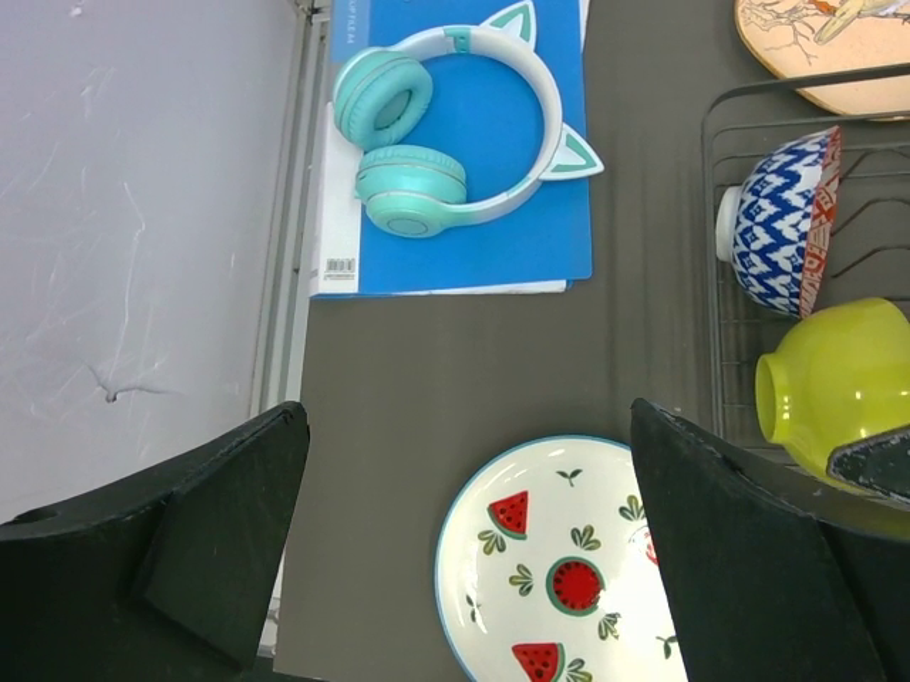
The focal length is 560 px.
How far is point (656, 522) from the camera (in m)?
0.128
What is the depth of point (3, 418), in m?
0.337
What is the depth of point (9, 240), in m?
0.338
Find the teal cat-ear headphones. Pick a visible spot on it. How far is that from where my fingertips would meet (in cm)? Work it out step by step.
Where the fingertips would meet: at (465, 413), depth ≈ 14.9 cm
Teal cat-ear headphones: at (413, 188), depth ≈ 42.0 cm
Forward = object depth - fingertip depth = 42.0 - 14.9 = 27.1 cm
Right of the fingertips ≈ -3.8 cm
Down from the fingertips ≈ -13.6 cm
Straight-line distance = √(forward² + right² + down²) = √(27.1² + (-3.8)² + (-13.6)²) = 30.6 cm
